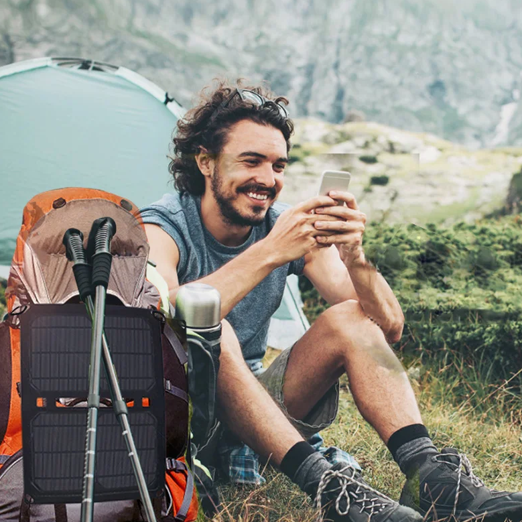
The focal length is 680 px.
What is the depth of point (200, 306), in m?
1.68
